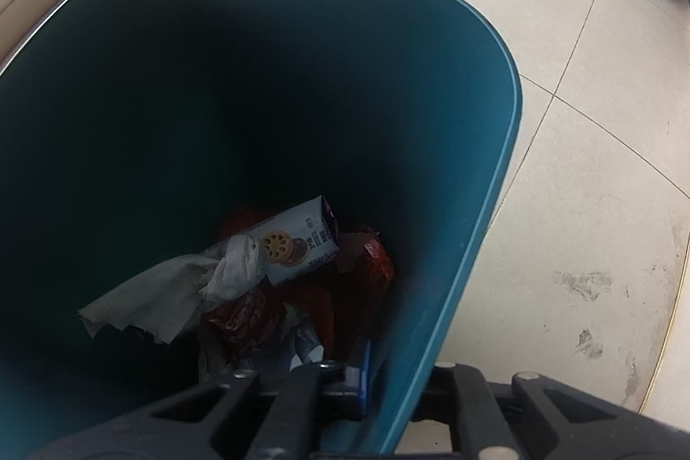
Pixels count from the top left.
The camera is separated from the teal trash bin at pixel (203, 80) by 201 millimetres.
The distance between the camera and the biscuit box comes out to 285 millimetres.
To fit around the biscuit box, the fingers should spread 58 millimetres.
